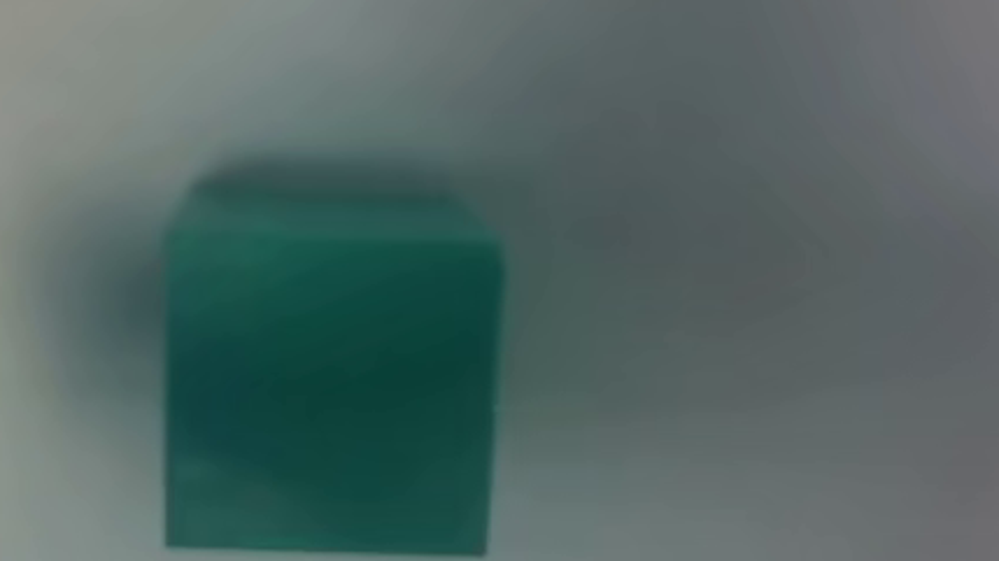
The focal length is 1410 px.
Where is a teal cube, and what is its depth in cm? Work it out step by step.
Pixel: (331, 378)
Edges: (163, 352), (501, 361)
Size in the image = √((501 − 163)² + (361 − 352)²) = 338 px
True size ≈ 4.2 cm
Depth = focal length × true size / size in the image = 1410 × 4.2 / 338 = 17.5 cm
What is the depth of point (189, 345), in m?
0.173
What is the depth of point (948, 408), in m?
0.214
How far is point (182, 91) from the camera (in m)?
0.206
